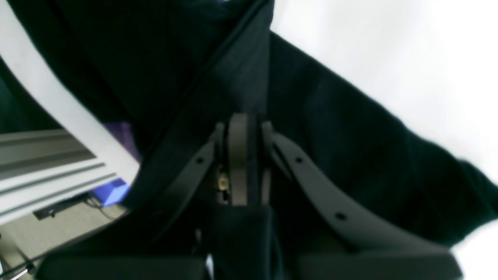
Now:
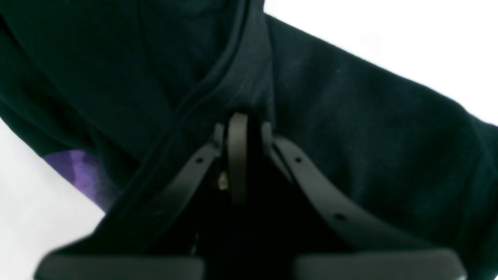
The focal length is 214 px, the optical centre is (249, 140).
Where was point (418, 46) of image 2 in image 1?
out of view
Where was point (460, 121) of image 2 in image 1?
moved
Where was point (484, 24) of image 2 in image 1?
out of view
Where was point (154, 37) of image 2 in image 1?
out of view
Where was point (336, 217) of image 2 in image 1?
on the gripper
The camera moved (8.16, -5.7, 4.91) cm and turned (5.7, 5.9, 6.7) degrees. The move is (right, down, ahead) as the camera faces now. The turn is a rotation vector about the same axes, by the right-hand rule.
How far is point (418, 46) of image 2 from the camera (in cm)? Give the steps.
Match in image 1: out of view, so can't triangulate
Estimated depth: about 12.8 cm
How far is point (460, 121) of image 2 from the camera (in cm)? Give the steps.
Match in image 1: it moved, so can't triangulate
Estimated depth: about 11.1 cm
